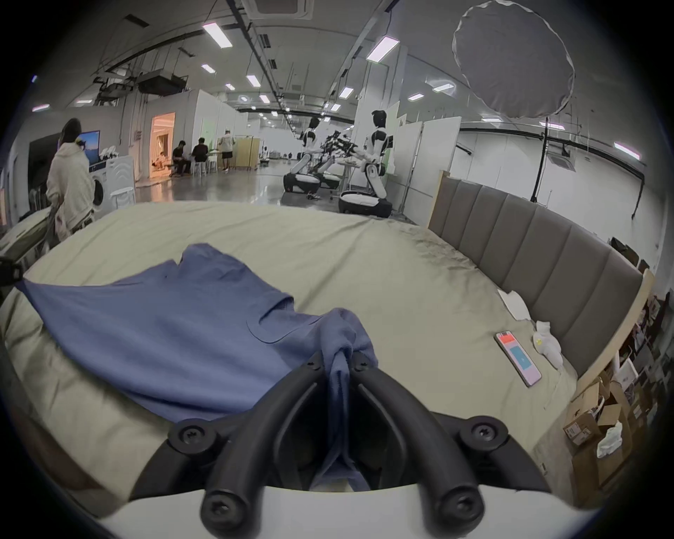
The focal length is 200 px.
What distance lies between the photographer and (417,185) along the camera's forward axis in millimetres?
2897

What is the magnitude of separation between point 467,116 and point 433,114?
62.34 inches

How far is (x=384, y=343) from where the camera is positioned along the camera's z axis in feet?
1.071

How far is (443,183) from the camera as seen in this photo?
974 mm

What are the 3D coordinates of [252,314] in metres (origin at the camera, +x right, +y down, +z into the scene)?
(-0.136, 0.072, 0.301)

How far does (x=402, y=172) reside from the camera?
3.343m

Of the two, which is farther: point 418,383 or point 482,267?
point 482,267

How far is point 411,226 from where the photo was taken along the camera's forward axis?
110.0 cm

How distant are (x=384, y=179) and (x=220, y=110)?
6667mm

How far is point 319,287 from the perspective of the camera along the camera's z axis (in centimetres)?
43.1

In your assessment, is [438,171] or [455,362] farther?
[438,171]

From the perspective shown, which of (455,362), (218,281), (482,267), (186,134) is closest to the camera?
(455,362)

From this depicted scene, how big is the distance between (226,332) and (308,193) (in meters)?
3.789

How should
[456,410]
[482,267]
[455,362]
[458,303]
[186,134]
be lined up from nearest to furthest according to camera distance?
[456,410] → [455,362] → [458,303] → [482,267] → [186,134]

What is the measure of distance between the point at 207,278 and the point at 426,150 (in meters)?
3.359

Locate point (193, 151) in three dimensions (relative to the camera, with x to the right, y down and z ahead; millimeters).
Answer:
(-4285, -3546, 4272)

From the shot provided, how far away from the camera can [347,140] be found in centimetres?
205.4

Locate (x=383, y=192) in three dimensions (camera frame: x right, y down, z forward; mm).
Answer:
(647, -1059, 2574)

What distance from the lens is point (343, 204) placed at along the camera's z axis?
2.576 metres

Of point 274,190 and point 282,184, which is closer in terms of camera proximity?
point 274,190

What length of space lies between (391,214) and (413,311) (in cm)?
324.6

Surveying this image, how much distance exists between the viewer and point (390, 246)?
73.4 centimetres

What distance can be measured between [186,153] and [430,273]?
7811 mm
